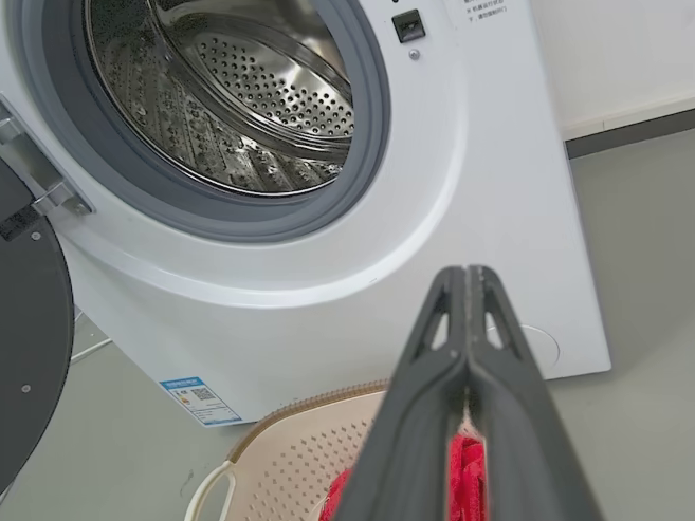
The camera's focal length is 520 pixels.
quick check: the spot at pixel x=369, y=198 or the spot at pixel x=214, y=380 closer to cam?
the spot at pixel x=369, y=198
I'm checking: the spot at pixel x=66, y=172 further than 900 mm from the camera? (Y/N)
N
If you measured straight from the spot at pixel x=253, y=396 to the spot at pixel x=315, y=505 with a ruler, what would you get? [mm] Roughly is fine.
180 mm
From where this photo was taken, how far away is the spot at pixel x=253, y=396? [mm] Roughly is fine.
790 mm
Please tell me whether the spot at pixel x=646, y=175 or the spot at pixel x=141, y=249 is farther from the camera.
the spot at pixel x=646, y=175
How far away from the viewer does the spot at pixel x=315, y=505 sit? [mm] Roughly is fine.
688 mm
